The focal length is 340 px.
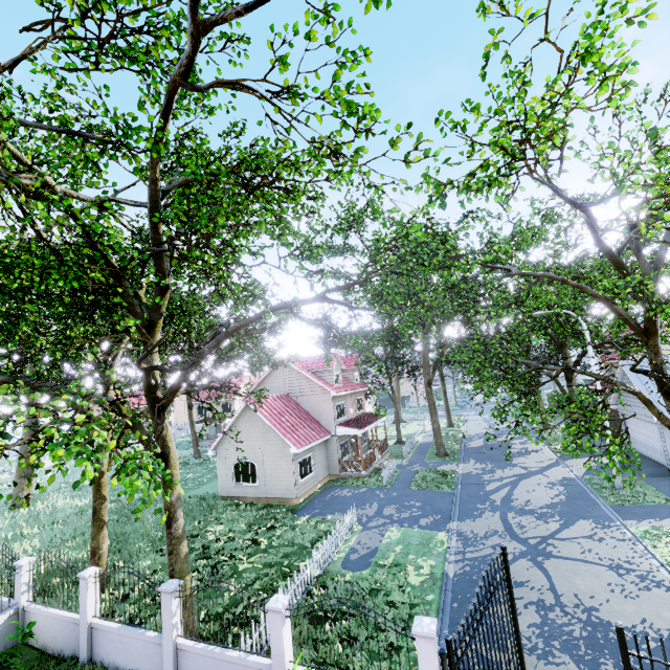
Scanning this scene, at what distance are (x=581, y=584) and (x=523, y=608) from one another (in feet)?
8.04

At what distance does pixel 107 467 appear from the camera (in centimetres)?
1324

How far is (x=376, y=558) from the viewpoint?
45.0 ft

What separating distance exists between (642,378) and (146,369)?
2717cm

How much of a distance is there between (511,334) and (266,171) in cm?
1930

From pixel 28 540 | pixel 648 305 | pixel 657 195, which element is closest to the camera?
pixel 648 305

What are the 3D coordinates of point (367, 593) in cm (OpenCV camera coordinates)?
(114, 892, 1159)

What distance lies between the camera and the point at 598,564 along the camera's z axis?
11875mm

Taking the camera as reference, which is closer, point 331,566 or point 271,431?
point 331,566

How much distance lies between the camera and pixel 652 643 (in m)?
8.49

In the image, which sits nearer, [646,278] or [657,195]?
[646,278]

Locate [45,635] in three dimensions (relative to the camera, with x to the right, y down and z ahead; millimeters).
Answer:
(-9039, 9398, 10461)

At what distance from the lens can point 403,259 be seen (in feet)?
33.2

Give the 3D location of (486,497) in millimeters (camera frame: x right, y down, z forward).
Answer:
(8566, 9218, 18969)

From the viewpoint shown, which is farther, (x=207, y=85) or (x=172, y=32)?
(x=172, y=32)

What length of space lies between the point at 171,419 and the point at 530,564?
3015 inches

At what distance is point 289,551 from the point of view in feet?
47.0

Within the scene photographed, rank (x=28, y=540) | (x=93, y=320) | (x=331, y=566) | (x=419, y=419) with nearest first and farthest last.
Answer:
(x=93, y=320), (x=331, y=566), (x=28, y=540), (x=419, y=419)

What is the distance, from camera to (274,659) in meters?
7.42

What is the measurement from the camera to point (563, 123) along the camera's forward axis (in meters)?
5.95

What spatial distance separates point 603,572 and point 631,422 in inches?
643

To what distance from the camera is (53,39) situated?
6.52 metres

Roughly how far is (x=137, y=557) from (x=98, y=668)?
6130 millimetres
